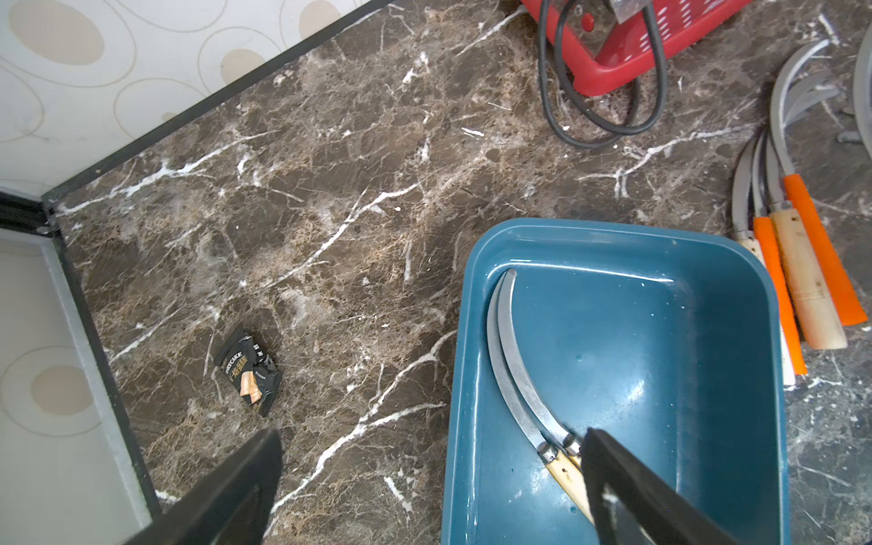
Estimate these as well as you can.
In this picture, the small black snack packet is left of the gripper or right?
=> left
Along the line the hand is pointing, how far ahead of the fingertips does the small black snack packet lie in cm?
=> 17 centimeters
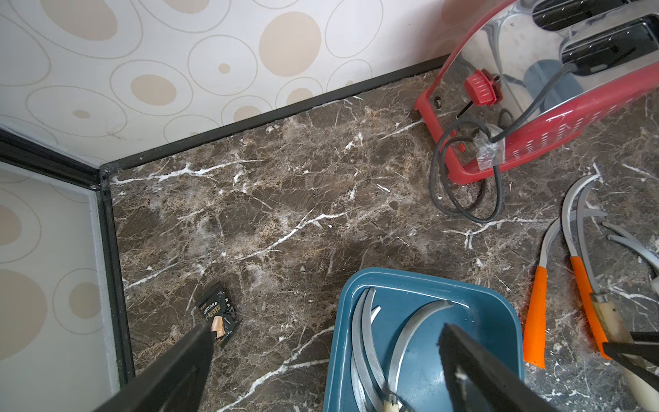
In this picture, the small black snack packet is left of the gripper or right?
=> left
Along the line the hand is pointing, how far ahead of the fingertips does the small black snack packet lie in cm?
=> 19 centimeters
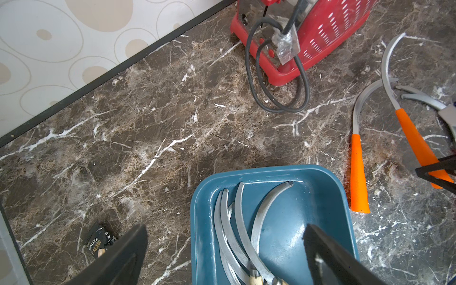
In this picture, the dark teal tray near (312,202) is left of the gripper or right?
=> right
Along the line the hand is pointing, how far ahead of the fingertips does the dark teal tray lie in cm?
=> 17 centimeters
